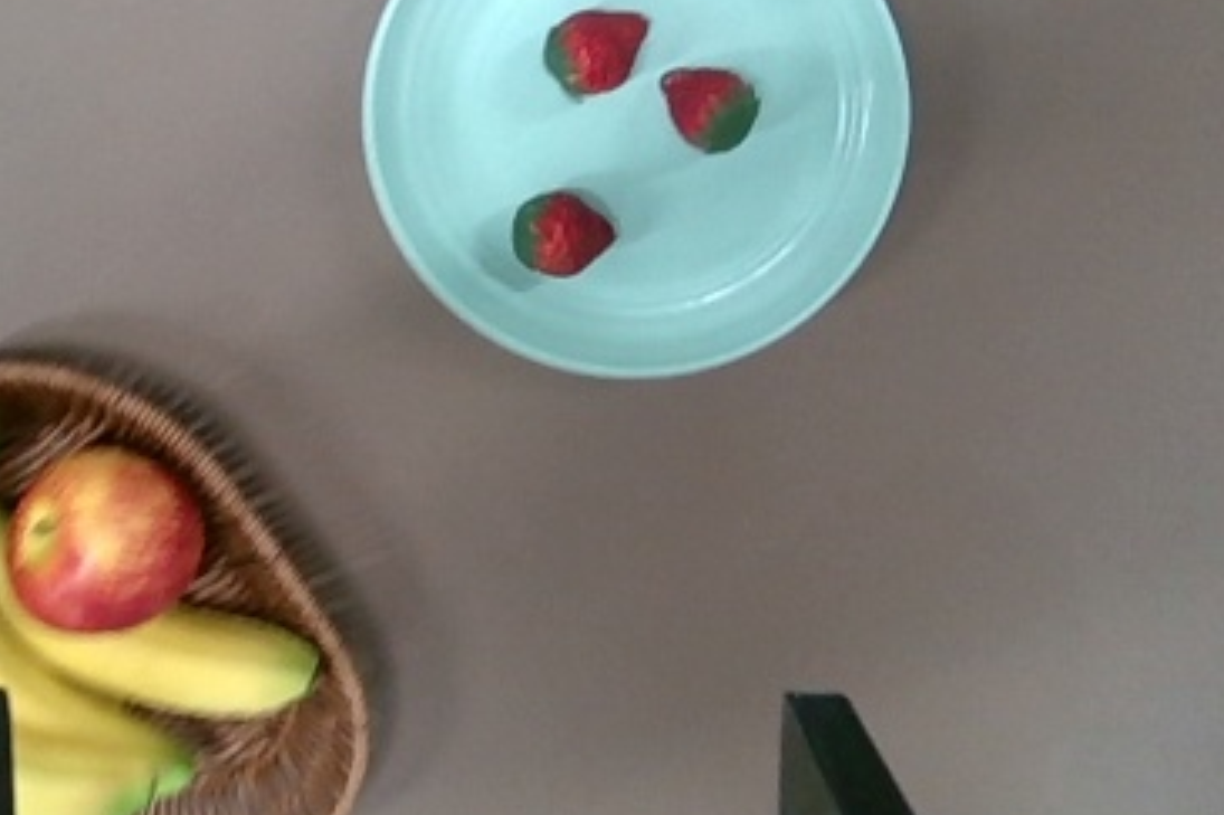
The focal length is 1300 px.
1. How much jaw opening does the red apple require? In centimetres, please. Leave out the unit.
7.7
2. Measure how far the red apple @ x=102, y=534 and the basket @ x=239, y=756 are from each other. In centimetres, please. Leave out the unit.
16.5
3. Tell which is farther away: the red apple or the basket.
basket
